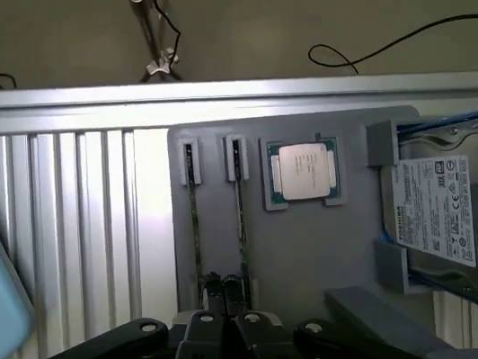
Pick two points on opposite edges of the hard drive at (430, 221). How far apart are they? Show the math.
True size ~ 10.8 cm
Edges: (430, 122), (430, 284)
Size in the image = 284 - 122 = 162 px
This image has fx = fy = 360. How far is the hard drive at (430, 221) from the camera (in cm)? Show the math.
Distance = focal length * true size / size in the image = 360 * 10.8 / 162 = 24.0 cm
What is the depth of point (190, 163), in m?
0.266
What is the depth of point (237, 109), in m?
0.294
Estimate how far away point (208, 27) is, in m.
1.129
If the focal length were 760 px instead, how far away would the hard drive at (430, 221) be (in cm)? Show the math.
Distance = focal length * true size / size in the image = 760 * 10.8 / 162 = 50.7 cm
